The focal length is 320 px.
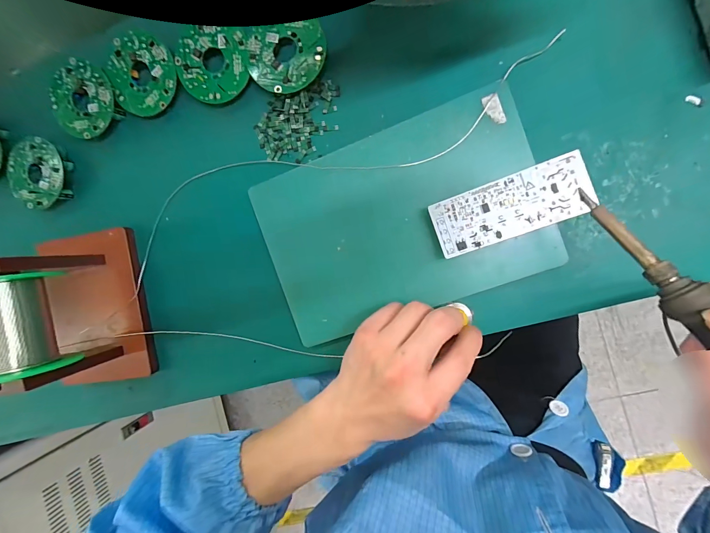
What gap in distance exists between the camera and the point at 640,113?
23.3 cm

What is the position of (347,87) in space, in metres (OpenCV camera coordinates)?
(-0.006, -0.145, 0.264)

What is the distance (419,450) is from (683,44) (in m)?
0.376

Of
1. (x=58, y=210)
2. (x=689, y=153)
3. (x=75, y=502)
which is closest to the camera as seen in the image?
(x=689, y=153)

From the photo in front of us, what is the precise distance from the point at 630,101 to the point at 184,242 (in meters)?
0.380

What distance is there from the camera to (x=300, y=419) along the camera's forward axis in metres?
0.243

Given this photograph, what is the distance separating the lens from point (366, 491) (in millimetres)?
249

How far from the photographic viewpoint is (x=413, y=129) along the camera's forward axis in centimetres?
25.8

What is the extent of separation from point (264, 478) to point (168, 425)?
2.502 ft

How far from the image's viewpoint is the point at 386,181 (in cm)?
25.7

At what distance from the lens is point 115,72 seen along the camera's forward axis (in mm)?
280

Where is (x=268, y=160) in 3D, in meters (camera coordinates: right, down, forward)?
(-0.074, -0.091, 0.278)

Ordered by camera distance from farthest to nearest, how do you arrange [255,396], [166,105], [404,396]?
[255,396] > [166,105] > [404,396]

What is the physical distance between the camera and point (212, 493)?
0.231 metres

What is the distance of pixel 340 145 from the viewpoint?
10.64 inches

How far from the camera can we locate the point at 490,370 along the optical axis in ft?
1.346

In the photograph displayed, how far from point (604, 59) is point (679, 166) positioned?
3.68 inches

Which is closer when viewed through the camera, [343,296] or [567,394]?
[343,296]

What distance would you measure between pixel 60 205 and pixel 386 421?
36.3 centimetres

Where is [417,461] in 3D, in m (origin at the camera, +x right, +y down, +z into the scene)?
(0.056, 0.173, 0.289)

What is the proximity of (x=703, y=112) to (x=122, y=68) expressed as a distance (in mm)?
450

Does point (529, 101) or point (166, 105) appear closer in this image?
point (529, 101)

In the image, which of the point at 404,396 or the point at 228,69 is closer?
the point at 404,396
